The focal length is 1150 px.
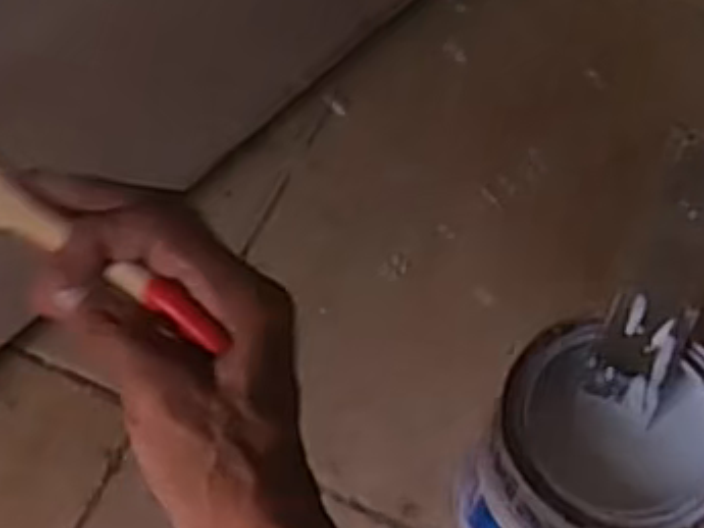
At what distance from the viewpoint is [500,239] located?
2.206 feet

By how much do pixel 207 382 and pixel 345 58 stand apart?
395 millimetres

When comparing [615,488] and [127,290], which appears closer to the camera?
[127,290]

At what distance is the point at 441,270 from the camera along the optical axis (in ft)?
2.177

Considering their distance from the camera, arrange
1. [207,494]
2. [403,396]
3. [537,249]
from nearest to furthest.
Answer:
[207,494] → [403,396] → [537,249]

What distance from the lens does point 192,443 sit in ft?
1.200

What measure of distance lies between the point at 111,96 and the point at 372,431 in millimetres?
228

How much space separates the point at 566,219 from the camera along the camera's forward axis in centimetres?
67.4

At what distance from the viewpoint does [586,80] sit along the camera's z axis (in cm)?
73.3

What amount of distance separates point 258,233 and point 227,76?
0.091m

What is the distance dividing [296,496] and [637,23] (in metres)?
0.492

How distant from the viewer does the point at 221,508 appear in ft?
1.214

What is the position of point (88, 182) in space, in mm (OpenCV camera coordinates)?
(-94, -29, 410)

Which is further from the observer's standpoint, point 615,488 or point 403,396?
point 403,396

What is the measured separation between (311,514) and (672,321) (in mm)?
198

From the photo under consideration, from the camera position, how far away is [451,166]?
69.9cm

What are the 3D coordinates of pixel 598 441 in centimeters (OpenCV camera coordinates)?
(10.7, 7.7, 50.2)

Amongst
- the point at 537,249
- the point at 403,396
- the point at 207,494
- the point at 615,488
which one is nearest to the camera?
the point at 207,494

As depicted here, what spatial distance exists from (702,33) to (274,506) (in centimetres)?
51.1

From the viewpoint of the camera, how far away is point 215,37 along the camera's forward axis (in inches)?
25.49

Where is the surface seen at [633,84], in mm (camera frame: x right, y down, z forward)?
(175, -112, 727)

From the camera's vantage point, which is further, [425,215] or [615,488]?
[425,215]

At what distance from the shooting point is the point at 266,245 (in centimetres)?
65.2
